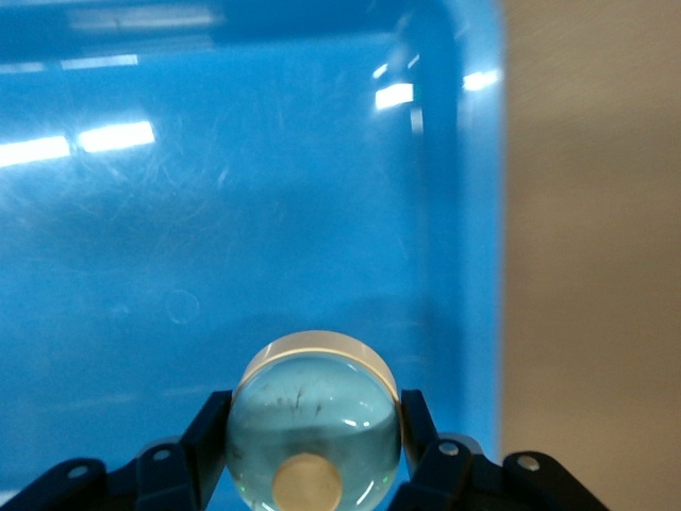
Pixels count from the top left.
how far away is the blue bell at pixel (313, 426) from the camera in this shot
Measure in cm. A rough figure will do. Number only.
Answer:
12
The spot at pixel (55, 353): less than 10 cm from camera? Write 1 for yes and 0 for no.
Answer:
0
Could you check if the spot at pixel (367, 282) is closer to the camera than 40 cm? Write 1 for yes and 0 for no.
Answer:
1
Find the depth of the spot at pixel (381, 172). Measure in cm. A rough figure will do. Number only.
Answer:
18
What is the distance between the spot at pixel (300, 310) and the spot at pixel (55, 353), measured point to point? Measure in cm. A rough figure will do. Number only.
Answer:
12
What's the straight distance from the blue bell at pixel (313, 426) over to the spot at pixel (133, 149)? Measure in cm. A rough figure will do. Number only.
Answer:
13
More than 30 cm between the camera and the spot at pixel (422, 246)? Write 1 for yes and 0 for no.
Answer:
0
